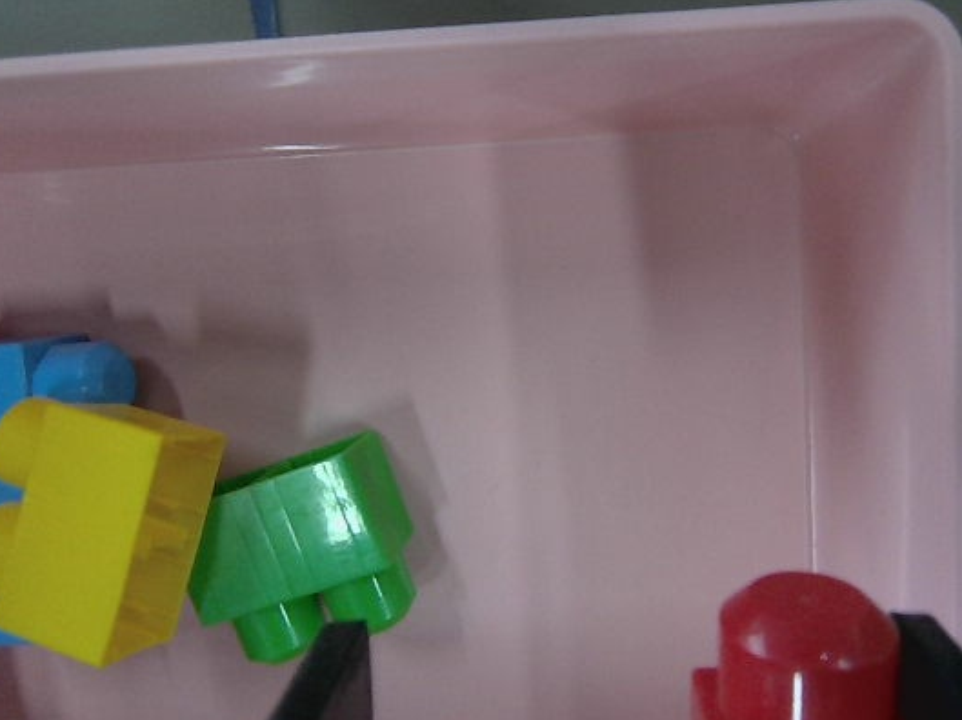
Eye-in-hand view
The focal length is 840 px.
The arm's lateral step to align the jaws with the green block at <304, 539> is 8.9cm to the left.
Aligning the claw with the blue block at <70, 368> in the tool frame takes 16.1cm to the left and 3.7cm up.
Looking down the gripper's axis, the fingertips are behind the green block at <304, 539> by 9.0cm.
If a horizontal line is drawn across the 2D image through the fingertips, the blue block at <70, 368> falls above it.
